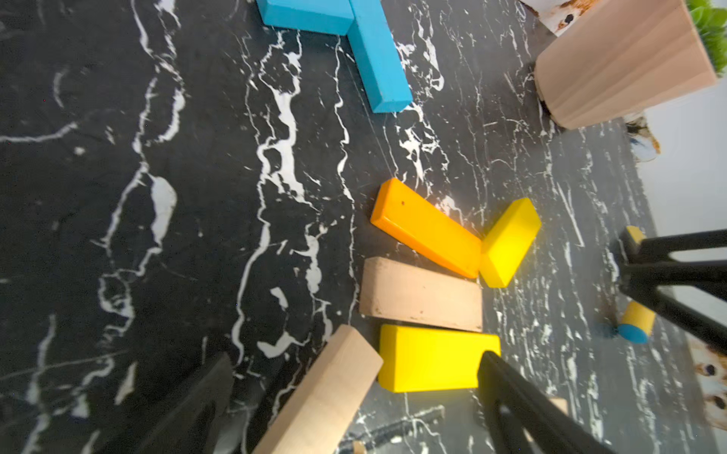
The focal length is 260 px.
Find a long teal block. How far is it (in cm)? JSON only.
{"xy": [369, 33], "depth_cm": 16.9}
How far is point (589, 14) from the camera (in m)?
0.283
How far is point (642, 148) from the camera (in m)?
0.539
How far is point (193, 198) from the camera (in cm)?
11.6
